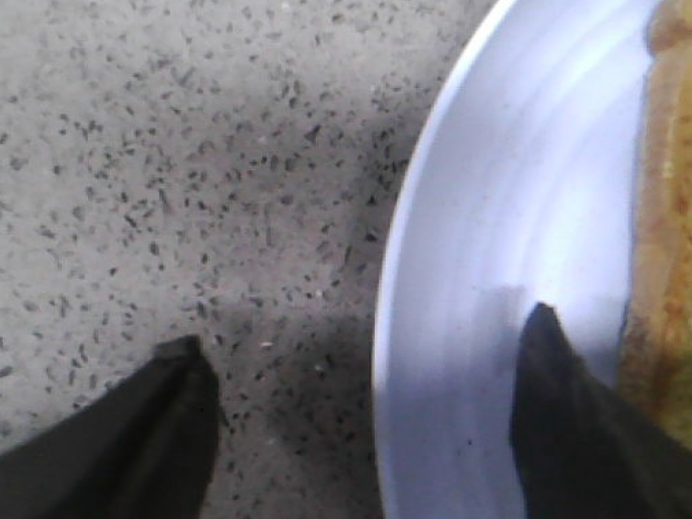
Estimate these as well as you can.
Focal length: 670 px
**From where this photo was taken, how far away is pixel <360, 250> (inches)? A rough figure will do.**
About 6 inches.

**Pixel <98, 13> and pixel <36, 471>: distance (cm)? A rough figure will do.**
Around 11 centimetres.

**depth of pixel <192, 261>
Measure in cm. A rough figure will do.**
14 centimetres or so.

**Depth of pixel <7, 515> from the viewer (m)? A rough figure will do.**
Approximately 0.07 metres.

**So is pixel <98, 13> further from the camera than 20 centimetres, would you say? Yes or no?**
no

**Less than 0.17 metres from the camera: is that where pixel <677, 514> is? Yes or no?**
yes

